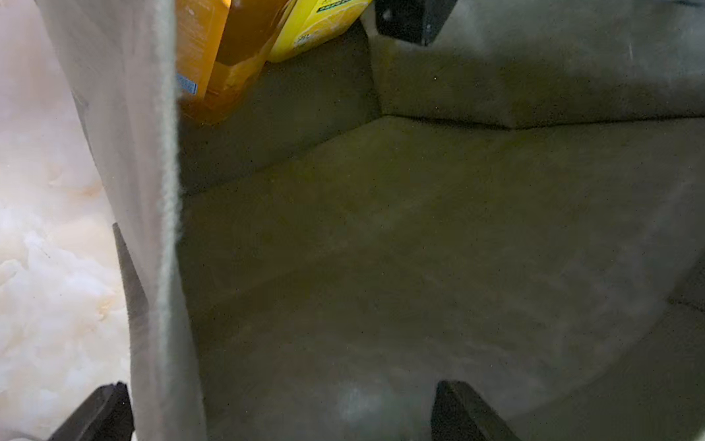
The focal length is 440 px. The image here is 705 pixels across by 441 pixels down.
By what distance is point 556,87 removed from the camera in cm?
22.3

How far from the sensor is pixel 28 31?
10.16 inches

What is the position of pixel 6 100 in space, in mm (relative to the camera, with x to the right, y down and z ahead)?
(-228, -73, 252)

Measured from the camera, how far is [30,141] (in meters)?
0.26

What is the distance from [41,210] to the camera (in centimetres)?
26.0

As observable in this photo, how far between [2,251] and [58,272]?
1.41 inches

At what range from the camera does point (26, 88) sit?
257 mm

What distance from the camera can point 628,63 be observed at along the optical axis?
0.20 metres

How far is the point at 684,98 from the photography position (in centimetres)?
18.6

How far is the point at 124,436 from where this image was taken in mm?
94

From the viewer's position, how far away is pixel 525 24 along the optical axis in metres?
0.22

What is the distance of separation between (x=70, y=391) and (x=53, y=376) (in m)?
0.01

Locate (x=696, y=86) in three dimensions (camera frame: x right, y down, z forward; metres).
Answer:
(0.124, -0.048, 0.182)

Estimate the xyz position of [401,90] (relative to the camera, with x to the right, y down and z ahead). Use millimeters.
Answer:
(33, -86, 313)

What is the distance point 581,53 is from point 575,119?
29 millimetres
